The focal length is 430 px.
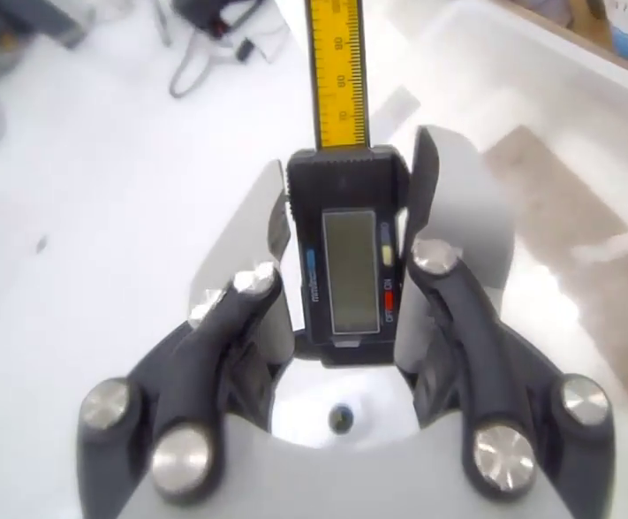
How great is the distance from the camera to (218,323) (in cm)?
8.3

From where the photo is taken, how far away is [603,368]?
24.5cm

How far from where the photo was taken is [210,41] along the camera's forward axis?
254.9 cm

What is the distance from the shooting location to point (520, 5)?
28.4cm

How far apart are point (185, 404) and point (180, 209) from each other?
2.078 m

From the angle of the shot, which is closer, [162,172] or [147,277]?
[147,277]

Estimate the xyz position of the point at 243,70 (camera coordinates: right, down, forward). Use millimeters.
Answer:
(-399, -1012, 2198)

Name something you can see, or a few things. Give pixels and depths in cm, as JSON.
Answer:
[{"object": "digital caliper", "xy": [333, 14], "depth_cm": 9.9}]

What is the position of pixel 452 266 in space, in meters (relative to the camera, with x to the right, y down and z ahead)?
(0.026, 0.002, 0.082)

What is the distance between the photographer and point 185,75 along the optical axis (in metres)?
2.587

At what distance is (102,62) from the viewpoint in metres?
3.556

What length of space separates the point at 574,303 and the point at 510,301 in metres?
0.041

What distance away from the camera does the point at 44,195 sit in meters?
3.167

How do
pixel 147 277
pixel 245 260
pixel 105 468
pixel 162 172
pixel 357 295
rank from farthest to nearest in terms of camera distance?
pixel 162 172, pixel 147 277, pixel 357 295, pixel 245 260, pixel 105 468

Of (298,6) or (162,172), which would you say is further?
(162,172)

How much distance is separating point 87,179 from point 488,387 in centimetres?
331.8

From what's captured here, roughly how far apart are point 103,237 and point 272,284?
264.4 centimetres

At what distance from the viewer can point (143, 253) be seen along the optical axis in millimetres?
2105
